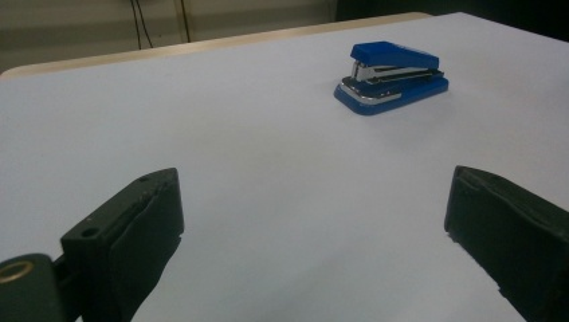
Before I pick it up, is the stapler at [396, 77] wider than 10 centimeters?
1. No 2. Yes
1
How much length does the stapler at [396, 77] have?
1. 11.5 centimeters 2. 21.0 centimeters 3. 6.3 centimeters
1
